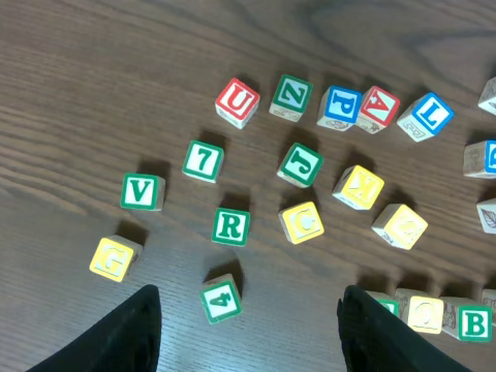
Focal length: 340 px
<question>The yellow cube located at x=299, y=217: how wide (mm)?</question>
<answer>Close to 32 mm.</answer>
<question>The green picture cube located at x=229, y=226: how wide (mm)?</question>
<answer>Close to 29 mm.</answer>
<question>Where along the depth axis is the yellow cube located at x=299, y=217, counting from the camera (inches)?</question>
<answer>The yellow cube located at x=299, y=217 sits about 11.5 in away.</answer>
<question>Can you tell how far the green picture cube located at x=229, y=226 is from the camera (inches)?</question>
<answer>It's 11.4 in away.</answer>
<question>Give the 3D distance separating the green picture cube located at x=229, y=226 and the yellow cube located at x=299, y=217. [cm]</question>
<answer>Close to 6.0 cm.</answer>
